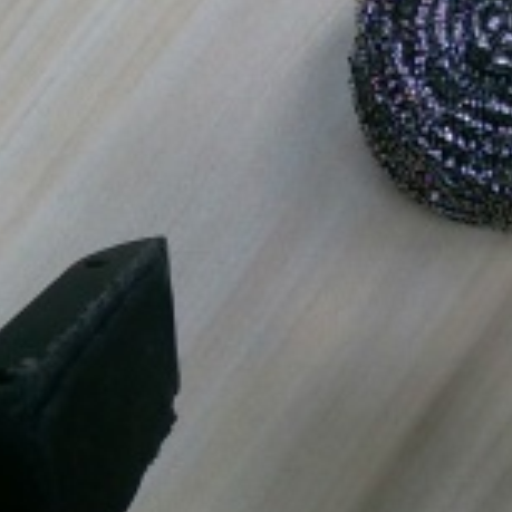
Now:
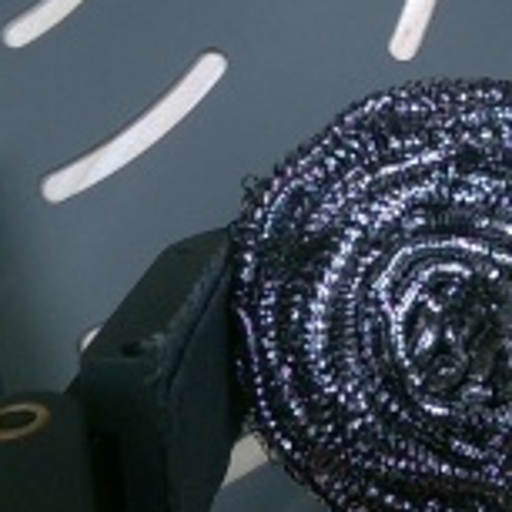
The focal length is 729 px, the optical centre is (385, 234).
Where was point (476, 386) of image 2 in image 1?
moved
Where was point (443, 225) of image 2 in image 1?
moved
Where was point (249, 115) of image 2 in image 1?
out of view
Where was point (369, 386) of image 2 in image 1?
moved
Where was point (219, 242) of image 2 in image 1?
on the gripper
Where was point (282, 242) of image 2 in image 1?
moved
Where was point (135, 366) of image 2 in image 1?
on the gripper
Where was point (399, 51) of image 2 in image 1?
out of view
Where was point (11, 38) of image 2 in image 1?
out of view
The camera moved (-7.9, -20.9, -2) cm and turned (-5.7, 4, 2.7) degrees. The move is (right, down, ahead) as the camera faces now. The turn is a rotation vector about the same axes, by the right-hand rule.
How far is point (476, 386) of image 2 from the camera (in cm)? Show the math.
In image 1: it moved, so can't triangulate
Estimated depth ~ 8.3 cm
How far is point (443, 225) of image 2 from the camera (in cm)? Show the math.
In image 1: it moved, so can't triangulate
Estimated depth ~ 8.3 cm
